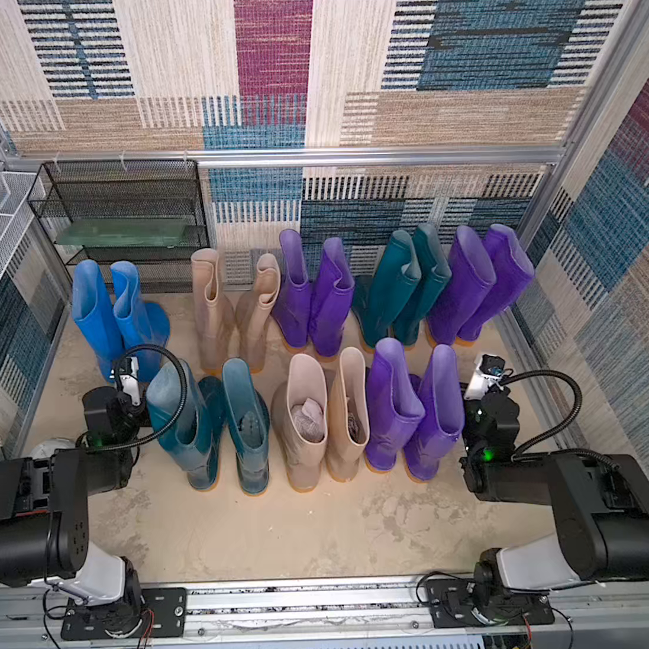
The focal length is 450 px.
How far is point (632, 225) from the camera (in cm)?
81.1
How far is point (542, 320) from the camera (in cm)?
109.5
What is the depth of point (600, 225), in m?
0.892
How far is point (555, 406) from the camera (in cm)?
104.3
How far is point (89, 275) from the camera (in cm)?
93.2
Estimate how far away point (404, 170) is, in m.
1.019
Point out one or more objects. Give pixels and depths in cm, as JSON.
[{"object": "tall purple boot lying", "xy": [513, 268], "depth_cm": 89.9}, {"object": "aluminium front rail", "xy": [364, 624], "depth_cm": 73.9}, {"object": "black wire mesh shelf", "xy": [151, 215], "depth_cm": 109.6}, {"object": "green tray on shelf", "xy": [84, 232], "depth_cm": 99.7}]
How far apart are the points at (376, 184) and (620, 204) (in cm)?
46.7
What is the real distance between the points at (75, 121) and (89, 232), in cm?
22.3
